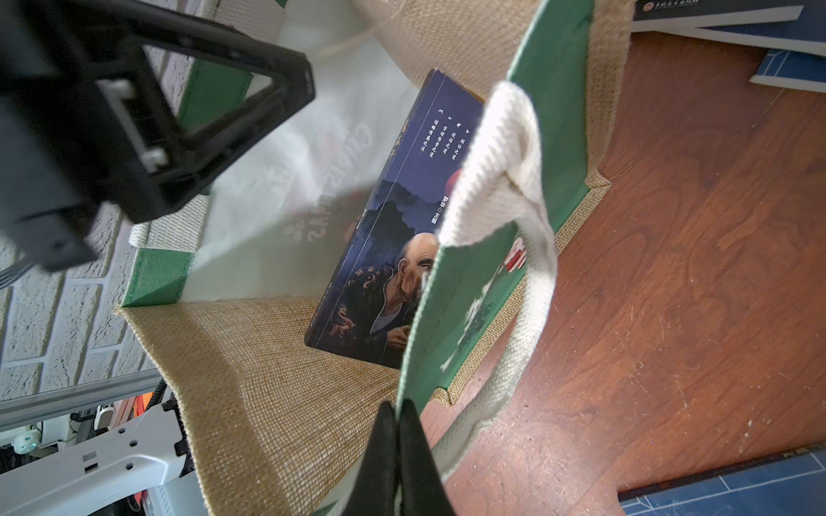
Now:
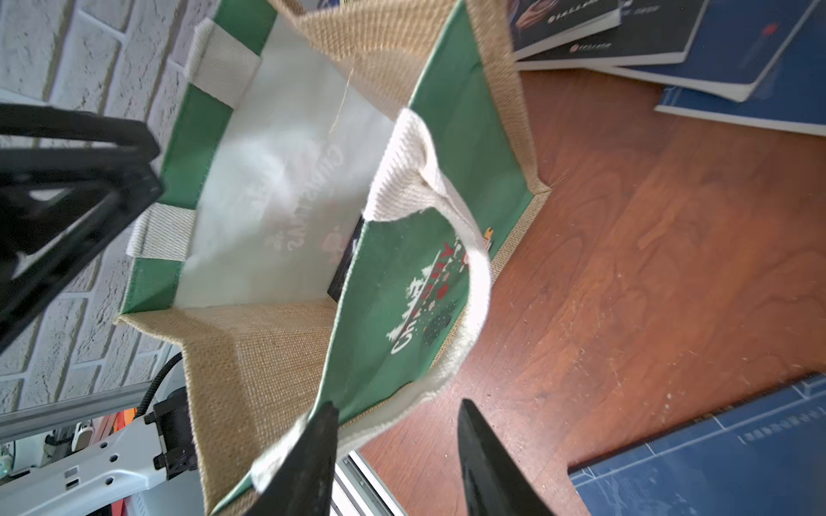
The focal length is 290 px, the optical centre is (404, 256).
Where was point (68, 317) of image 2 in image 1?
[84, 303]
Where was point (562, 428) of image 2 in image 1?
[612, 449]
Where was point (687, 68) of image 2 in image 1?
[801, 27]
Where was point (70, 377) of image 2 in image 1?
[89, 361]
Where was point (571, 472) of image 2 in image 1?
[622, 499]
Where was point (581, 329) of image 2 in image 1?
[640, 339]
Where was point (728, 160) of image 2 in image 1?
out of view
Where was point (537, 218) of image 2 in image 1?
[590, 211]
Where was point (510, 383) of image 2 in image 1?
[551, 394]
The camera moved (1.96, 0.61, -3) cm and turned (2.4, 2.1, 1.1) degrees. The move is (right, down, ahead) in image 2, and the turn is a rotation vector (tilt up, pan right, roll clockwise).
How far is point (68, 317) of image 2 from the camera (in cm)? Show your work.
Match in image 1: (84, 303)
Lens distortion: small
Without the rotation = (84, 303) rotated by (-2.4, -2.1, -1.1) degrees = (58, 324)
Shift in x = 58 - 68 = -10 px
Pixels from centre = 58 - 404 = -346 px
Depth = (focal length * move right - pixels from centre * move ahead) / shift = (290 * 1.96 - (-346) * (-3)) / (-10) = (568.4 - 1038) / (-10) = -469.6 / (-10) = 47.0 cm
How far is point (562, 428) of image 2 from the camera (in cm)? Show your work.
Match in image 1: (612, 449)
Lens distortion: small, but non-square pixels can throw off triangulation
Depth: about 26.8 cm
